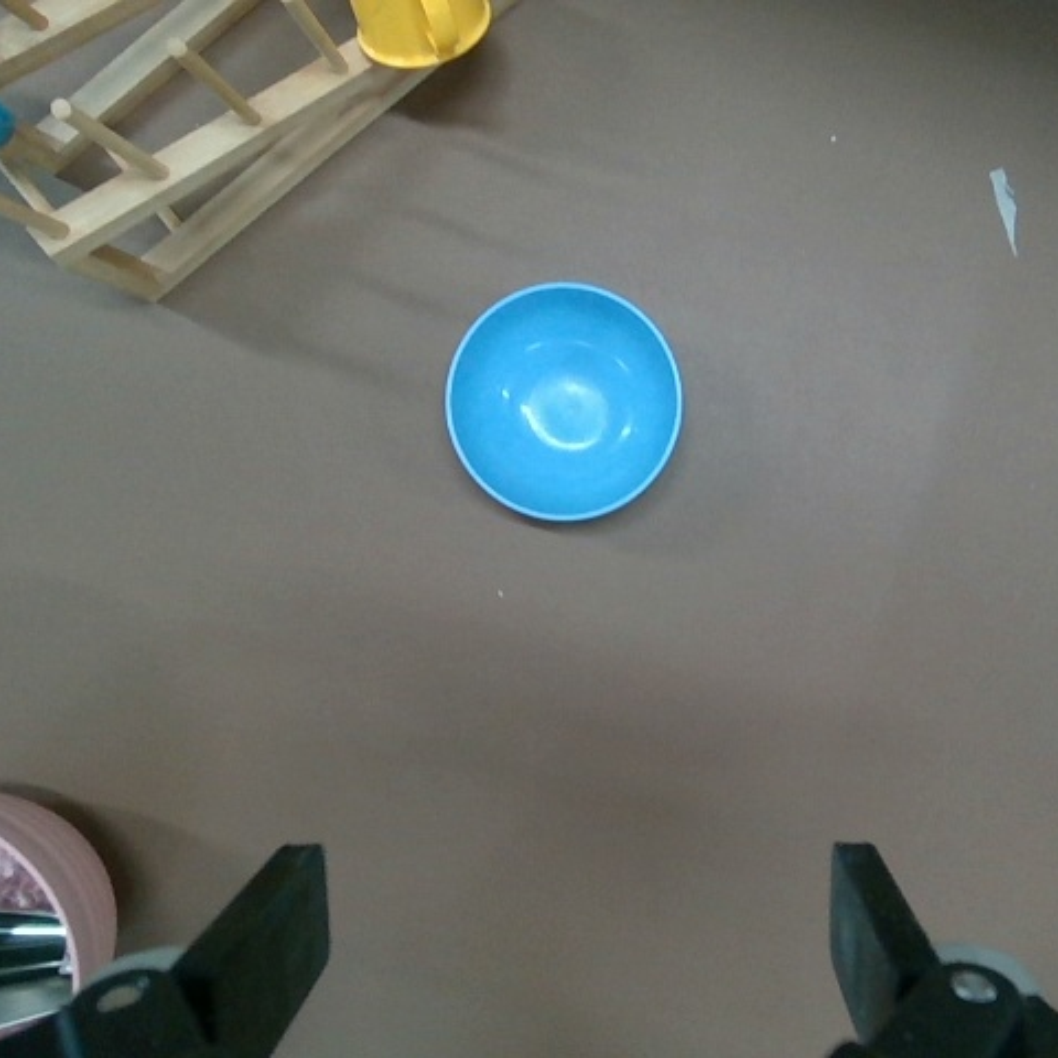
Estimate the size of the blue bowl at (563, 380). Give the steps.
True size ≈ 13.6 cm
Edges: (564, 283), (564, 519)
Size in the image = 519 - 283 = 236 px
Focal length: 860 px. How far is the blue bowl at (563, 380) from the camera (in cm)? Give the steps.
Distance = focal length · true size / size in the image = 860 · 13.6 / 236 = 49.6 cm
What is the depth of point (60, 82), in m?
0.525
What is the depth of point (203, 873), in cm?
55.7
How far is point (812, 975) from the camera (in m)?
0.561
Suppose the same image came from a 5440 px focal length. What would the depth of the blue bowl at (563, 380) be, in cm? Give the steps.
Distance = focal length · true size / size in the image = 5440 · 13.6 / 236 = 313.5 cm
